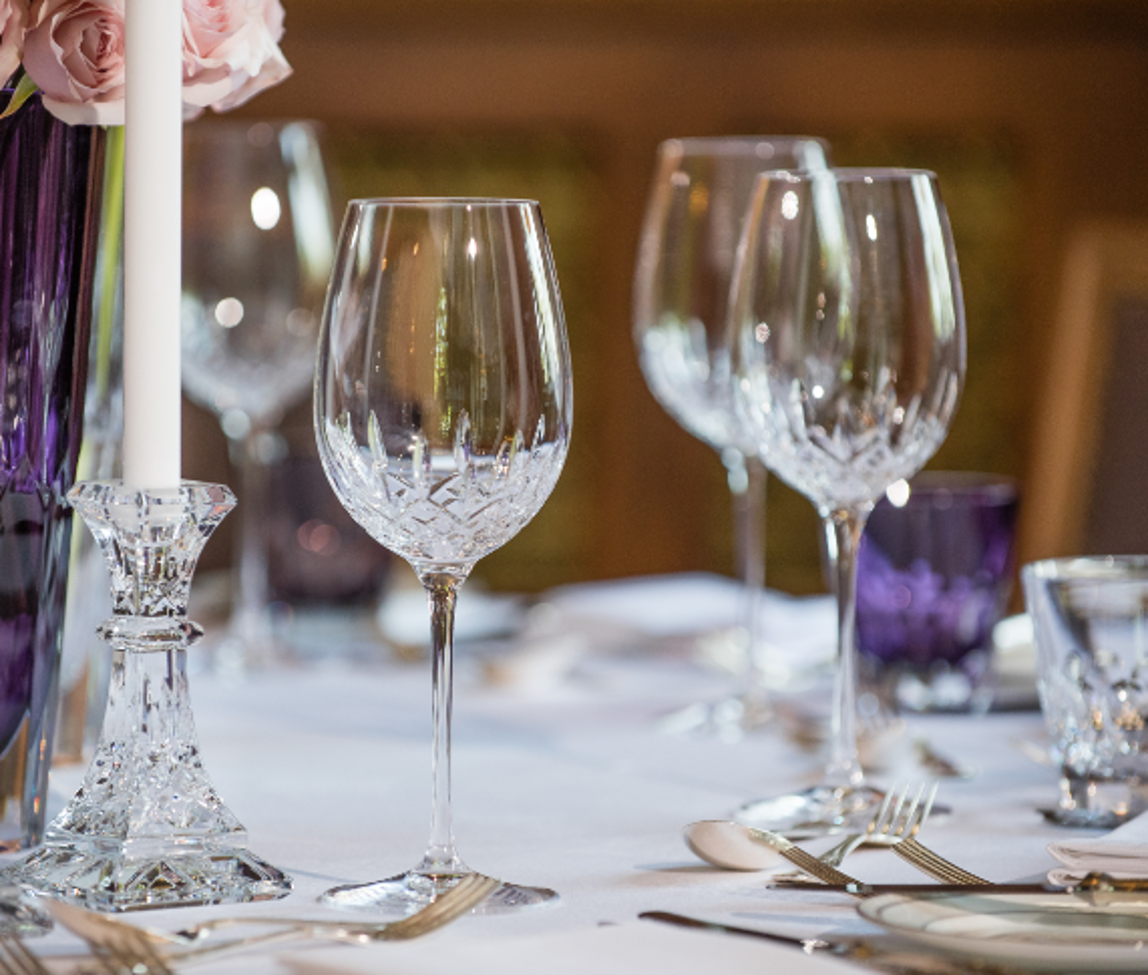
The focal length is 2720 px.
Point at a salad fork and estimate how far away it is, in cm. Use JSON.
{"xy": [157, 959], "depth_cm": 79.1}
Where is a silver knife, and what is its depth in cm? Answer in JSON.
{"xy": [748, 931], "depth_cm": 84.7}
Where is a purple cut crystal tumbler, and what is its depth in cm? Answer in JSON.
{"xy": [935, 588], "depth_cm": 130.0}
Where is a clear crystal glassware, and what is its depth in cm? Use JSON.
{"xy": [443, 429], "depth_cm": 88.5}
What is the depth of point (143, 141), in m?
0.891
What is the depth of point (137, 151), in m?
0.891
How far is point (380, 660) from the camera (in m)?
1.426
